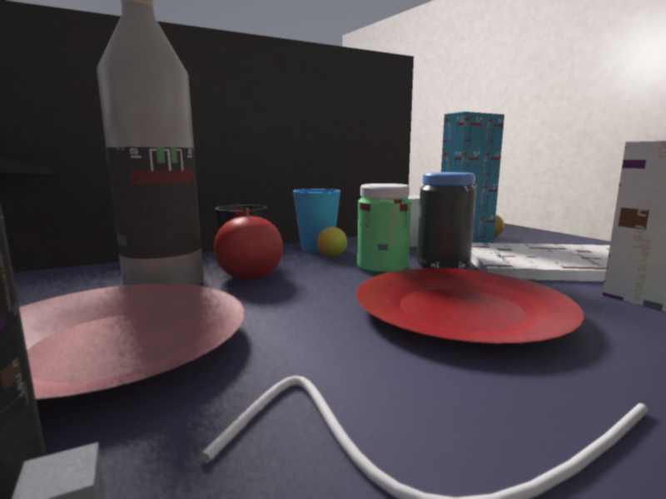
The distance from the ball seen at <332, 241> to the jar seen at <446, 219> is 16.2 cm.
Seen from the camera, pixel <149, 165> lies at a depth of 41.5 cm.
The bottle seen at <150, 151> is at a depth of 41.3 cm.
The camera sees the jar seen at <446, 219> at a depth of 50.9 cm.
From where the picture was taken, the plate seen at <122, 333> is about 33.7 cm away.
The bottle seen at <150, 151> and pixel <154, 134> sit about 1.8 cm from each other.
